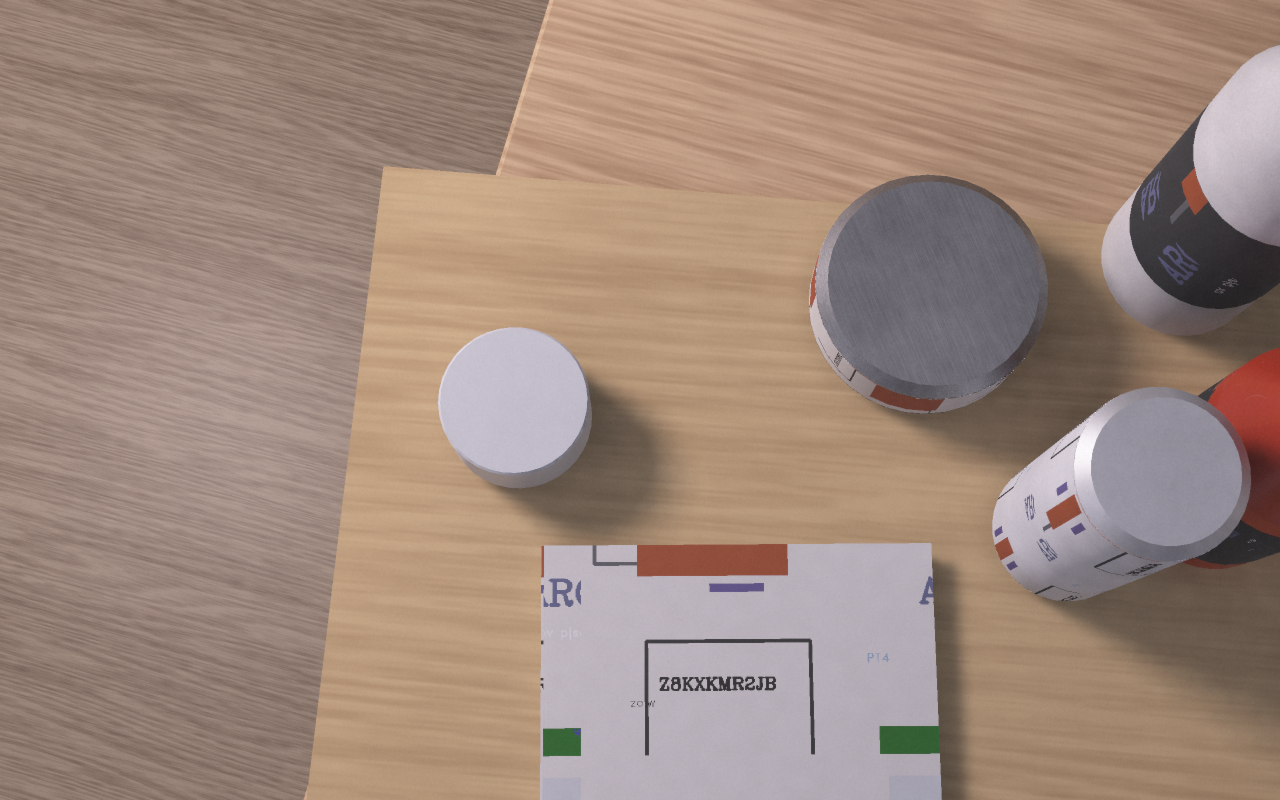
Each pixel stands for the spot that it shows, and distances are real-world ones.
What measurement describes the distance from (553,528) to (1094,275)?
22.9 centimetres

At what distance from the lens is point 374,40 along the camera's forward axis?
4.935 ft

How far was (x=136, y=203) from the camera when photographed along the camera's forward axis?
1.474m

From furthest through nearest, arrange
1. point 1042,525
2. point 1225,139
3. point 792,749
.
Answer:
point 792,749, point 1042,525, point 1225,139

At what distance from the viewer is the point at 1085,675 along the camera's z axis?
640 millimetres

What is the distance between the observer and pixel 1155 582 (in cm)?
64.7

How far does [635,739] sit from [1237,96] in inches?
11.71

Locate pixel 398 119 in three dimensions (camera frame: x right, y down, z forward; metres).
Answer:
(-0.206, -0.239, 1.489)

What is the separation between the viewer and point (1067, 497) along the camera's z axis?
534 millimetres

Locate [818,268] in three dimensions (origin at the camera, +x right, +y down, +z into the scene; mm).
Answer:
(65, -48, 639)

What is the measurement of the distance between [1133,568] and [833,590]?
12.8 cm

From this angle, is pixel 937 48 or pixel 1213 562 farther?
pixel 937 48

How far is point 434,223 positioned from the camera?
2.218 feet

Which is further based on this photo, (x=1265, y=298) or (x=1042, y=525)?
(x=1265, y=298)

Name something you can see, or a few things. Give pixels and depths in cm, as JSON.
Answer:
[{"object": "cylinder", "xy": [516, 407], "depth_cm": 63.0}]

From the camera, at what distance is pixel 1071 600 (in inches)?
25.10

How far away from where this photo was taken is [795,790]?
2.041ft

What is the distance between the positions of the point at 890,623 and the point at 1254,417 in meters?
0.155
